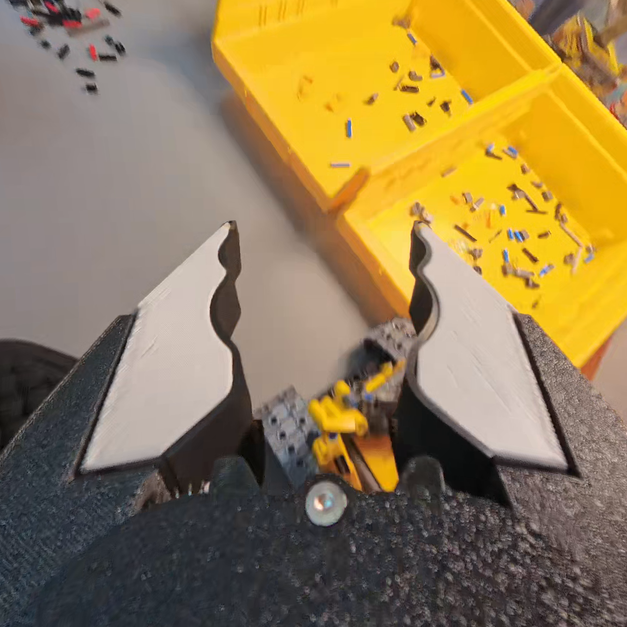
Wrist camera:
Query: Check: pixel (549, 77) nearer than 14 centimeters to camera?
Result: No.
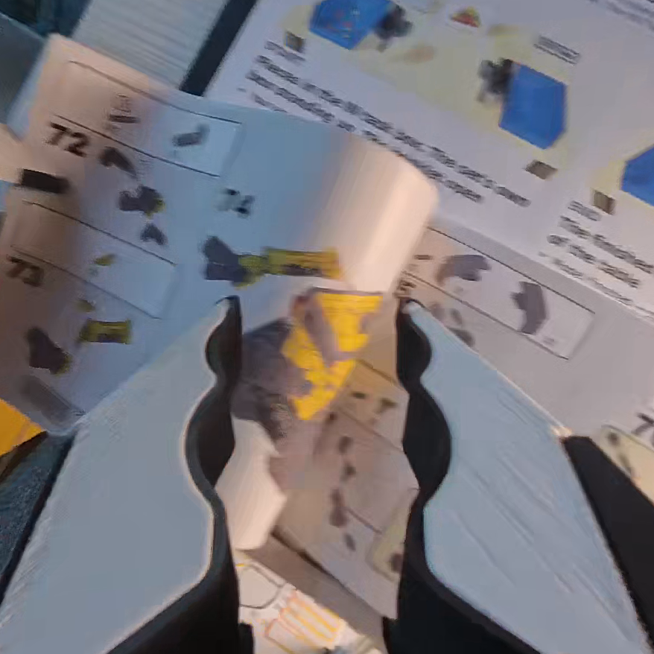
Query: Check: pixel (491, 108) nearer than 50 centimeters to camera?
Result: Yes.
